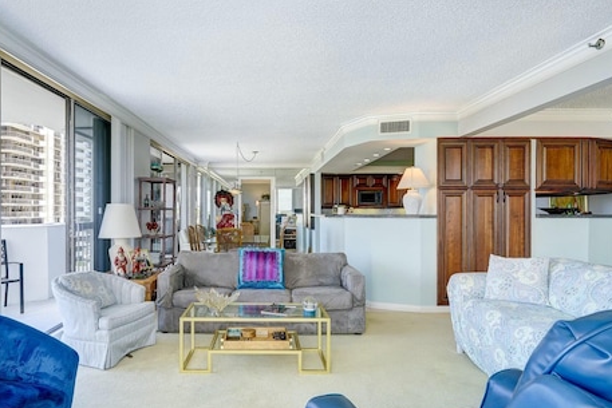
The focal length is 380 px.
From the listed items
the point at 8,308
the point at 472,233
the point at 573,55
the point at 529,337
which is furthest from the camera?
the point at 472,233

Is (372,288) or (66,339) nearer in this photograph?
(66,339)

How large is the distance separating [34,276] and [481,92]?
18.1 feet

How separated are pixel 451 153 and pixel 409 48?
2431mm

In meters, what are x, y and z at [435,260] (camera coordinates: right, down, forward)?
(1.62, 0.72, 5.07)

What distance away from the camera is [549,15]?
2.61 m

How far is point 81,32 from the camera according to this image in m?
2.52

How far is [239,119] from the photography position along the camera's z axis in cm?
527

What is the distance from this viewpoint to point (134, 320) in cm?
313

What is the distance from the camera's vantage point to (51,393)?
1604 millimetres

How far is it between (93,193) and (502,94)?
4.61m

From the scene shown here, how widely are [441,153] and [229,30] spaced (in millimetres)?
3454

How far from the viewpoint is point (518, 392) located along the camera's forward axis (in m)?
0.85

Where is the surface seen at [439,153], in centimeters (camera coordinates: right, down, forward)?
(169, -65, 516)

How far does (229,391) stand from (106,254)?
2.78m

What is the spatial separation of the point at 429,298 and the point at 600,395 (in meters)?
4.41

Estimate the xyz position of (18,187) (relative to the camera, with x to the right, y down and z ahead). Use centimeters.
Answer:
(-285, -16, 348)

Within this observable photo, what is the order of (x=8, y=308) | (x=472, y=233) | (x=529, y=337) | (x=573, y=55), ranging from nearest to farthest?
(x=529, y=337) → (x=573, y=55) → (x=8, y=308) → (x=472, y=233)

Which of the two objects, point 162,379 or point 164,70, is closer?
point 162,379

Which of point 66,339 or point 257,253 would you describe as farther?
point 257,253

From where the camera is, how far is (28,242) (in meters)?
4.20

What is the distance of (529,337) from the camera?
102 inches

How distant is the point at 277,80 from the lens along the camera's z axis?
3.67m
